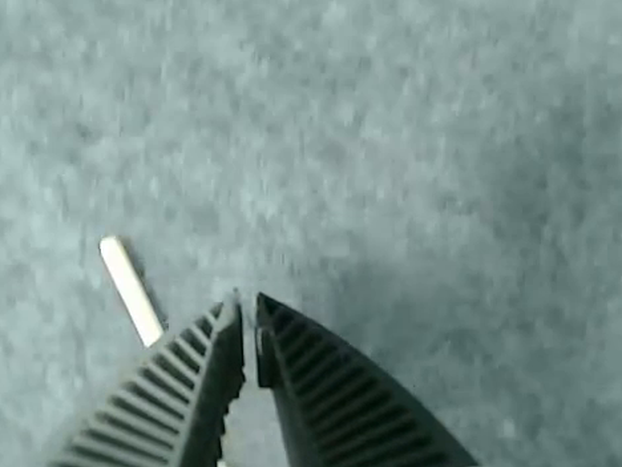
Q: Any idea how far the point at [231, 8] is from the point at [557, 202]? (Unit: cm)
A: ~10.3 cm
Q: What distance separates the point at [339, 172] from the camera? (Unit: cm)
A: ~16.3 cm
Q: please estimate depth for the point at [557, 202]
(Unit: cm)
A: ~16.7 cm
Q: How far into the scene is the point at [114, 186], counting from the camera? (Unit: cm)
A: ~16.0 cm
